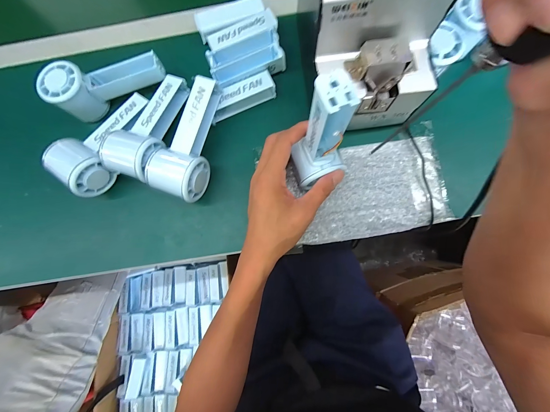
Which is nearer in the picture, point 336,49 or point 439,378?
point 336,49

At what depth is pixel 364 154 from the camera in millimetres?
319

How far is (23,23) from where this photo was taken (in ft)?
3.588

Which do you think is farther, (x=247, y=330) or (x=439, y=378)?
(x=439, y=378)

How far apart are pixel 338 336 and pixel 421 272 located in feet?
1.480

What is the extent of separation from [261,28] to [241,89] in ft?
0.328

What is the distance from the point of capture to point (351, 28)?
0.815 ft

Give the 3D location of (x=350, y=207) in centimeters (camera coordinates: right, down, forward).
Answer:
(9.8, 0.3, 30.7)

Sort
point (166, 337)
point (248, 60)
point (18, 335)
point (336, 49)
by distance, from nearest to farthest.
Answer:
point (336, 49) → point (248, 60) → point (18, 335) → point (166, 337)

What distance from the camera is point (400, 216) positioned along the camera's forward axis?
0.988 feet

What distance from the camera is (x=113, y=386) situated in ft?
2.059

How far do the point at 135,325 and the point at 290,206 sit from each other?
684 millimetres

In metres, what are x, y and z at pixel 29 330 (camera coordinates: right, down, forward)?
(-0.531, 0.271, 0.510)

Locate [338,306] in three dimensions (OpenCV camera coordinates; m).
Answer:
(0.110, 0.174, 0.408)

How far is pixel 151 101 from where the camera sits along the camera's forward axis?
319 millimetres

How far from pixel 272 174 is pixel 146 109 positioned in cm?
20.9

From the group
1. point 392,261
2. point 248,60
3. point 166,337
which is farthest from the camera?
point 392,261

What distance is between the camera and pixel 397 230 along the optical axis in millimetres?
302

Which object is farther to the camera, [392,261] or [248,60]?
[392,261]

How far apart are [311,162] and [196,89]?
0.170m

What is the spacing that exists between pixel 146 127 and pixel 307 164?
0.216 metres

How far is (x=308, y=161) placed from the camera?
0.270 meters

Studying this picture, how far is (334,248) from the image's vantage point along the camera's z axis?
0.431 meters
